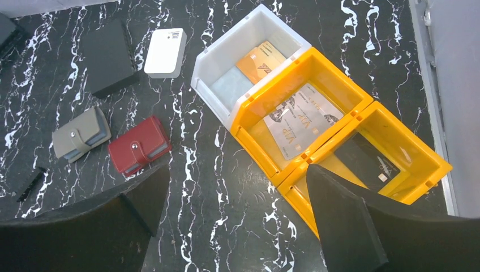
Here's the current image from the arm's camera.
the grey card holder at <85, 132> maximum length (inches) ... 4.5
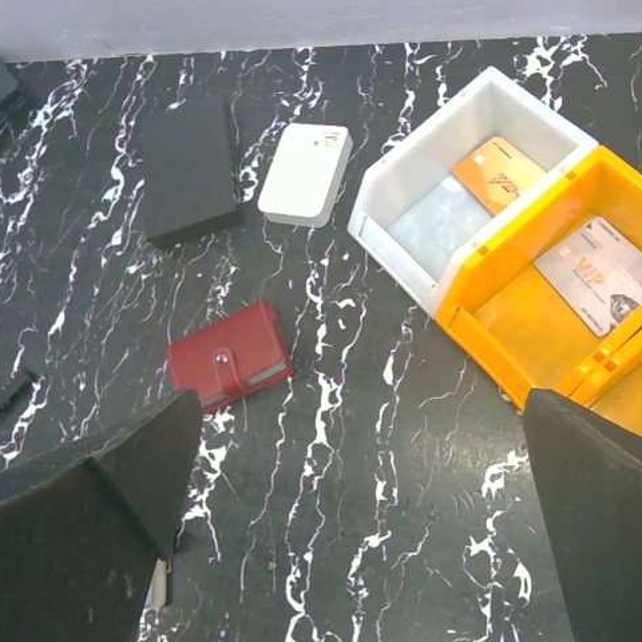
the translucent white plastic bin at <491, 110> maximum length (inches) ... 7.2
